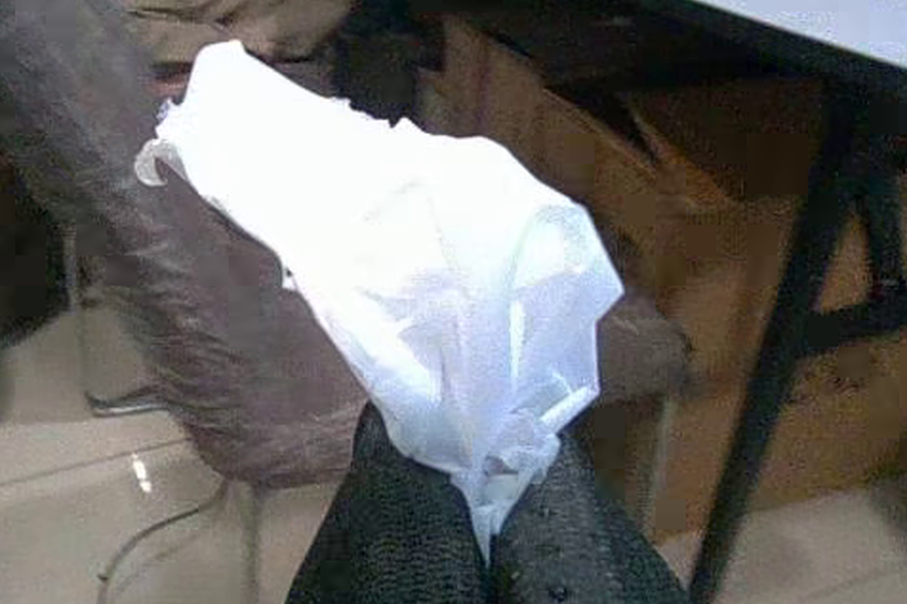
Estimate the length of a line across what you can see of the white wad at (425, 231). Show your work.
Physical size ~ 2.7 cm
Edge pixels: (322, 325), (510, 155)
Size in pixels = sqrt((510 - 322)**2 + (325 - 155)**2) = 253 px
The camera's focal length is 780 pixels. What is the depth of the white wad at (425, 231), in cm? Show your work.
Distance from the camera = focal length * physical size / size in pixels = 780 * 2.7 / 253 = 8.3 cm
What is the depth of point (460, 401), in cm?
7.0
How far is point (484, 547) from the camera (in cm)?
6.4
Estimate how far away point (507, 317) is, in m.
0.072
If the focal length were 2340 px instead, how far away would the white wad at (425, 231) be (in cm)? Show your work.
Distance from the camera = focal length * physical size / size in pixels = 2340 * 2.7 / 253 = 25.0 cm
